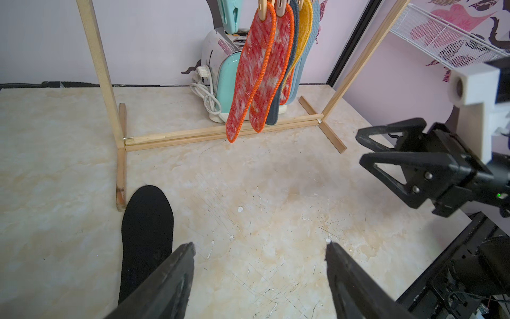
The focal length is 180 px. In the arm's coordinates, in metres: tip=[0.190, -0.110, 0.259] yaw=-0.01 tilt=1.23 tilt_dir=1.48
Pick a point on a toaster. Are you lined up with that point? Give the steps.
Toaster: pixel (220, 69)
Where the gripper would land if lowered vertically: (221, 304)
Gap right in the picture ≈ -0.067 m
Gap up in the picture ≈ 0.399 m
Picture right, in the arm's axes = (cos(yaw), sin(yaw)) = (cos(-0.01), sin(-0.01)) = (1.000, -0.010)
Picture up, in the arm's axes = (-sin(yaw), cos(yaw)) = (0.010, 1.000)
Move = gap right × picture right + gap up × picture up = -0.067 × (1.000, -0.010) + 0.399 × (0.010, 1.000) = (-0.063, 0.400) m
New position = tip + move = (0.190, -0.110) + (-0.063, 0.400) = (0.127, 0.290) m
Length of the move = √((-0.063)² + 0.400²) = 0.405 m
Lined up (within 0.02 m)? 0.405 ≥ 0.02, so no
